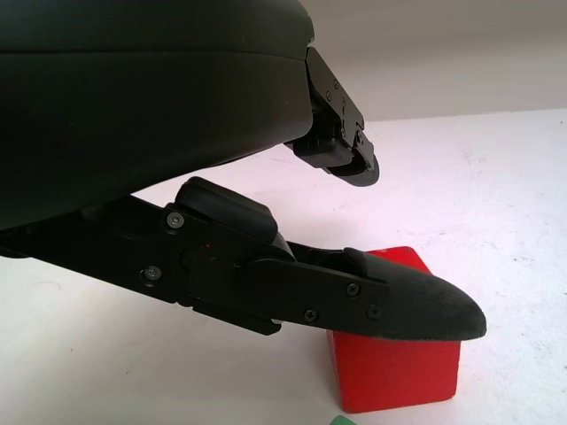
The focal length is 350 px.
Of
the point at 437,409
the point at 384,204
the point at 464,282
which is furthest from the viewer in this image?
the point at 384,204

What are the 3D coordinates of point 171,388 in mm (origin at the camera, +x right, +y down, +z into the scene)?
(-57, 92, 177)

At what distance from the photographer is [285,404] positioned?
160 millimetres

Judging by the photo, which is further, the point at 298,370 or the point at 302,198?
the point at 302,198

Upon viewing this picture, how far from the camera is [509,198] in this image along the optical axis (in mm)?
270

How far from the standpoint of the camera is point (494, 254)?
0.724ft

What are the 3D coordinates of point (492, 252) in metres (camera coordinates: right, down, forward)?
(0.135, 0.028, 0.223)

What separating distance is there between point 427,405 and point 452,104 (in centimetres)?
43.7

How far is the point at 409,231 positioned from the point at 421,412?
138 mm

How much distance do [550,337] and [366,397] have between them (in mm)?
99

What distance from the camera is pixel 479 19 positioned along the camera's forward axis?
437 mm

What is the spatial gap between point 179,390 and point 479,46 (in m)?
0.516

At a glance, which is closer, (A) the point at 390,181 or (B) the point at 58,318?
(B) the point at 58,318

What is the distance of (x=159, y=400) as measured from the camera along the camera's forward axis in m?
0.172

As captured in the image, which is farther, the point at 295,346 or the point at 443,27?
the point at 443,27

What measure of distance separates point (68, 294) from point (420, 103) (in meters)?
0.480

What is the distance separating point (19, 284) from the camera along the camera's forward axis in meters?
0.287

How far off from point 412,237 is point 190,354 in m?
0.169

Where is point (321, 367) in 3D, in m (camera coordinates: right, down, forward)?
(0.019, 0.079, 0.173)

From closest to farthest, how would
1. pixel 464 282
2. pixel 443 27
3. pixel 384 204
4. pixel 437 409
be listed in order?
pixel 437 409 < pixel 464 282 < pixel 384 204 < pixel 443 27

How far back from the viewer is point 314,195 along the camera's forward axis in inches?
13.10

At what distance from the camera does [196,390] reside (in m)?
0.173

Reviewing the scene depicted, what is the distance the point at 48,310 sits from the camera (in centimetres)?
25.0
